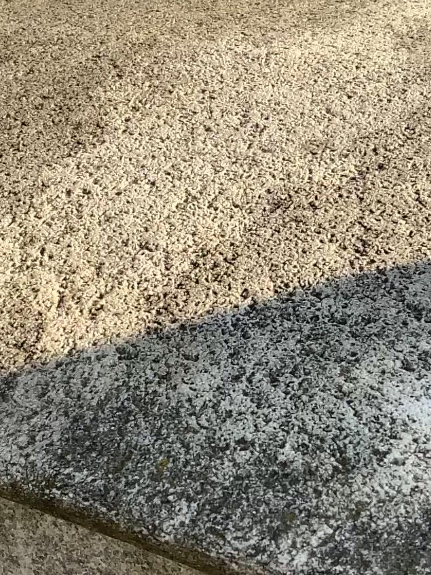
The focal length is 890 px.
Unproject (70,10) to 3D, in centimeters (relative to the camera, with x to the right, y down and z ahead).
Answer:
(-22, -43, 139)

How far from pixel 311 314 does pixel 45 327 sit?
0.19 meters

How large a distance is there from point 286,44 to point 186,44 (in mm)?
134

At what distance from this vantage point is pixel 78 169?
2.80 ft

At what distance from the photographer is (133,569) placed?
0.71m

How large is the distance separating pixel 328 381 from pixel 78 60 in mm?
739

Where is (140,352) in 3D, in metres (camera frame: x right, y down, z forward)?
(-0.05, 0.04, 0.59)

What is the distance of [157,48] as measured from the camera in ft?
3.86

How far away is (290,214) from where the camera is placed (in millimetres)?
739

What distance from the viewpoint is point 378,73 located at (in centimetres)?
102

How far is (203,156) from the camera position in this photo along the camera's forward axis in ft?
2.80

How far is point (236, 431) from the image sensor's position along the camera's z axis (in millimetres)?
517

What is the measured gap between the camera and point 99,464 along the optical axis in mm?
504

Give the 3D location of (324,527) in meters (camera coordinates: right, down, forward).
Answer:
(0.06, 0.12, 0.45)

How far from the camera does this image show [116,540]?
57 cm
